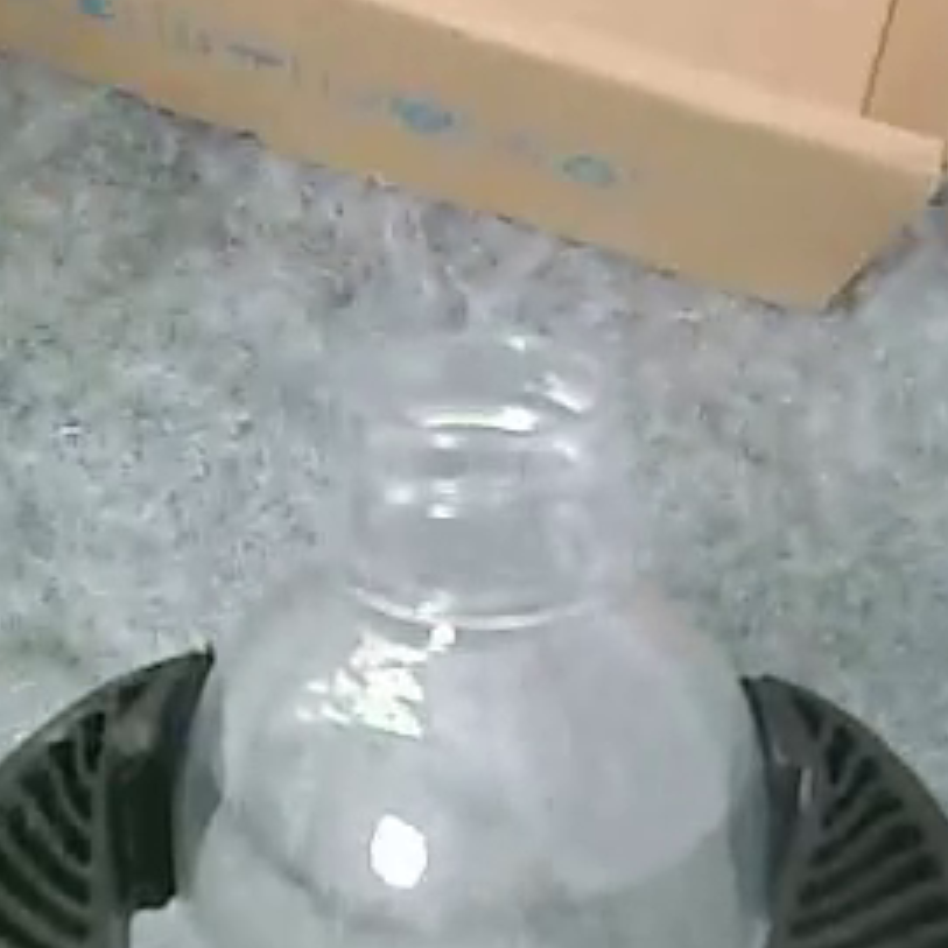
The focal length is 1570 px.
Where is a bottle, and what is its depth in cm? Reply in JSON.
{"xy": [477, 802], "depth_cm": 12.2}
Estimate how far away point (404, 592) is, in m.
0.13
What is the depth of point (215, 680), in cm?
13.1
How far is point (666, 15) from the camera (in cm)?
23.7
